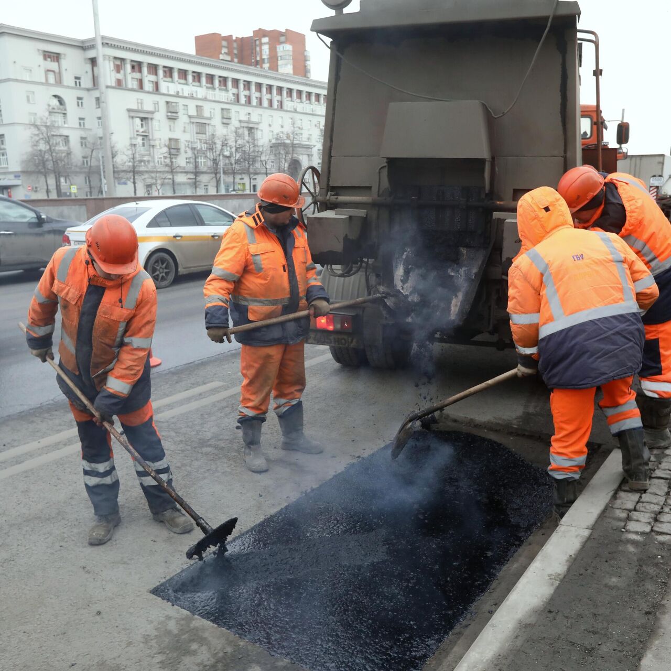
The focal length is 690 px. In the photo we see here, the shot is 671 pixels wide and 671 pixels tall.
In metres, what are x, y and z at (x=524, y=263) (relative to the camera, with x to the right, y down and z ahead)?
(0.92, -0.35, 3.36)

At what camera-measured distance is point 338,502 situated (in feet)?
12.6

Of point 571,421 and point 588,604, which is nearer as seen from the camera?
point 588,604

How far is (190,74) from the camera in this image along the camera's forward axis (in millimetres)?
71812

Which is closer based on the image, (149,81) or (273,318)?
(273,318)

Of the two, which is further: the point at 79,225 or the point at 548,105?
the point at 79,225

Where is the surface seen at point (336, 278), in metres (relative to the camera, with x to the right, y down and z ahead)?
(0.01, -0.47, 5.73)

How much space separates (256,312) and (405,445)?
1302 mm

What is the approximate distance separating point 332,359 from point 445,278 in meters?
2.10

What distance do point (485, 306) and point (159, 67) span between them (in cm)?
7114

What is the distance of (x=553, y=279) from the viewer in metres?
3.24

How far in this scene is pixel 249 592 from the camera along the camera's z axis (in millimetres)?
3016

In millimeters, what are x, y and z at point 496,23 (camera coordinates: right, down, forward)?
(1128, -2184, 4816)

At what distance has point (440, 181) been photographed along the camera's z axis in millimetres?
5078

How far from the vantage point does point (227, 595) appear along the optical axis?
2994 mm

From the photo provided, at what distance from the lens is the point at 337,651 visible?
2631 millimetres

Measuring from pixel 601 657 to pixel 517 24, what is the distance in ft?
13.6

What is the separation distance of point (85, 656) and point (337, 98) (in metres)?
4.39

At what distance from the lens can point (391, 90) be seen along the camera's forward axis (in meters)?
5.32

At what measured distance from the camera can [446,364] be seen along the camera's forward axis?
6.50m

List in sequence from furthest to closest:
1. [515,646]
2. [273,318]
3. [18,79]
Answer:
[18,79], [273,318], [515,646]

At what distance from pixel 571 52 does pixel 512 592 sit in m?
3.80

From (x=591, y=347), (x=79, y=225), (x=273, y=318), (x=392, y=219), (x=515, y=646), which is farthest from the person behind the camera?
(x=79, y=225)
